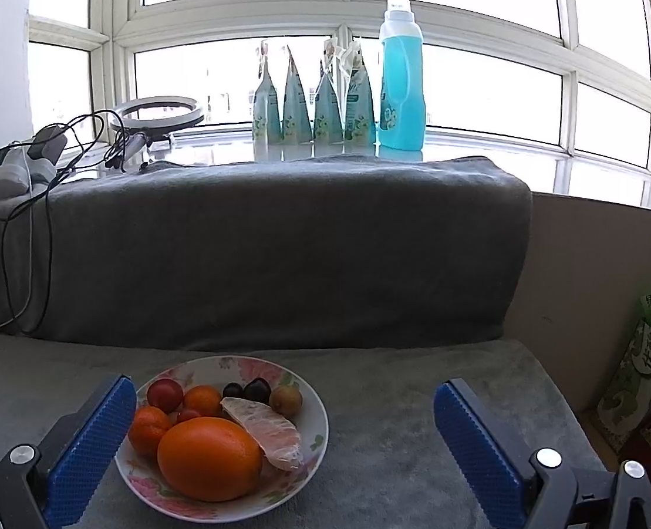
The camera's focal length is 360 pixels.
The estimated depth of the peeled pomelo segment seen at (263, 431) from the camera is 25cm.
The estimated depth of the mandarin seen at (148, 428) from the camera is 23cm.
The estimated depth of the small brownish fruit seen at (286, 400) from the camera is 28cm.
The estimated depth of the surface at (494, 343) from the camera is 41cm.
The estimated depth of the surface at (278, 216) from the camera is 36cm.
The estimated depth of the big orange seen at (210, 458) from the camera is 20cm.
